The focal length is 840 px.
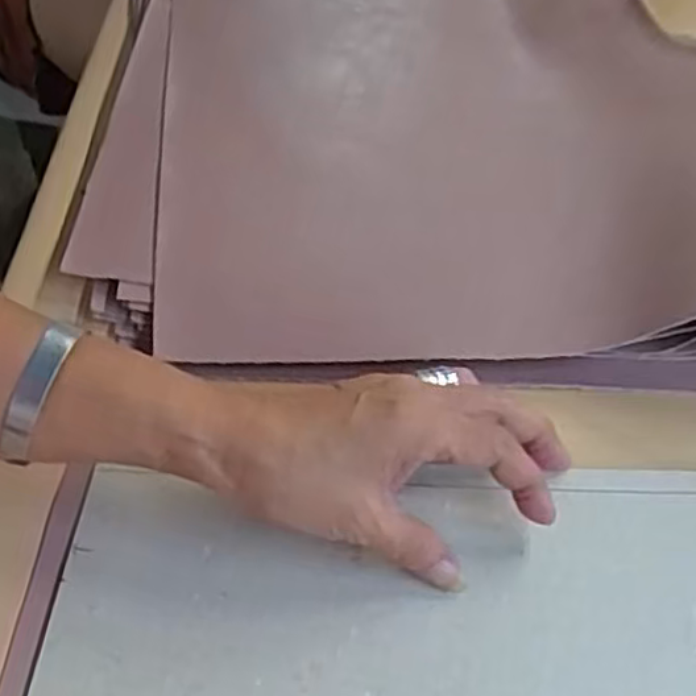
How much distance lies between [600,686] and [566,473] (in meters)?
0.087

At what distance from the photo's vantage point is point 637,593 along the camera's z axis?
12.27 inches

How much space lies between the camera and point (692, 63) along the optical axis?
0.449 meters

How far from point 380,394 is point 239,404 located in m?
0.051

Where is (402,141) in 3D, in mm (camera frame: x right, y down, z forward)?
(26, -98, 455)

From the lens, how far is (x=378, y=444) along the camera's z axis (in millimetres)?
294

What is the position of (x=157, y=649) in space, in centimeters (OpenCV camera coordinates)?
(-7.3, 11.5, 29.9)

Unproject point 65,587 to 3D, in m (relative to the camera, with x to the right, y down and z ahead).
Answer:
(-0.112, 0.095, 0.313)

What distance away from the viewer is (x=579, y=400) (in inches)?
14.73

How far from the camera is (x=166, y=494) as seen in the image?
342mm

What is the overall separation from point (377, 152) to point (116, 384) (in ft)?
0.708

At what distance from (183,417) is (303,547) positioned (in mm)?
79

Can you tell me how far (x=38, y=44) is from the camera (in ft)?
2.889

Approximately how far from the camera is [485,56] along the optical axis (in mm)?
487

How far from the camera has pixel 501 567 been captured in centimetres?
32.0

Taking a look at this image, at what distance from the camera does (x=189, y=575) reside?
31.8cm

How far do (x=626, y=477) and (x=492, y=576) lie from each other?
0.070m
